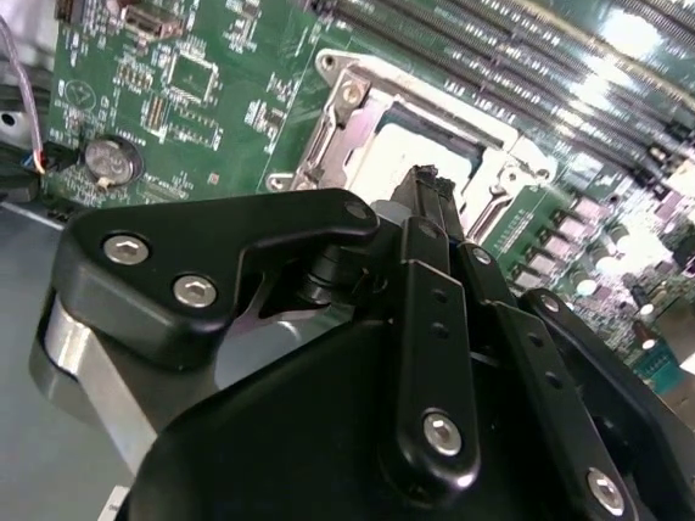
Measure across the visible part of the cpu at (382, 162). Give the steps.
Physical size ≈ 4.0 cm
Edges: (345, 170), (446, 149)
Apparent size = √((446 − 345)² + (170 − 149)²) = 103 px
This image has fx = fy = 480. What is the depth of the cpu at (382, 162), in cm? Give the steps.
Distance = focal length × physical size ÷ apparent size = 480 × 4.0 ÷ 103 = 18.6 cm
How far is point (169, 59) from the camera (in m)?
0.18
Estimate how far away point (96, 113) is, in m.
0.20
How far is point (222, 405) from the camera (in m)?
0.06
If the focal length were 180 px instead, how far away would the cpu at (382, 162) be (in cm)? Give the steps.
Distance = focal length × physical size ÷ apparent size = 180 × 4.0 ÷ 103 = 7.0 cm
